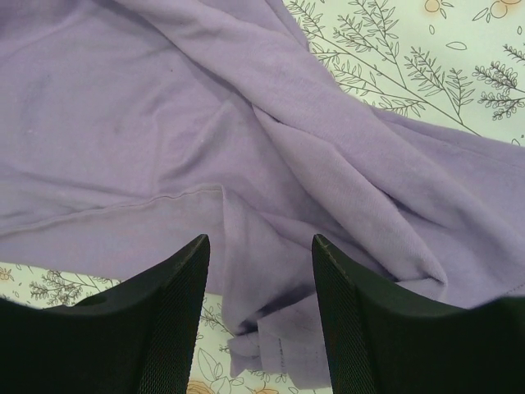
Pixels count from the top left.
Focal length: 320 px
The gripper tips — how far from the shirt seen at (164, 123)? approximately 13.2 cm
